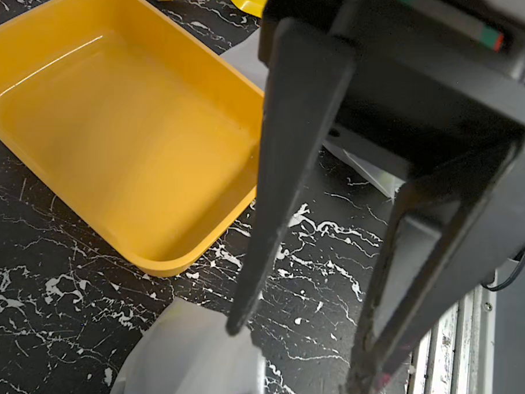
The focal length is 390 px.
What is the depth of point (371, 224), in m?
0.504
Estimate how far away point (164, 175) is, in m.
0.473
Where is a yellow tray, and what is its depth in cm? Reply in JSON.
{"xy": [108, 98], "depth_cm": 50.9}
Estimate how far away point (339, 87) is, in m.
0.094
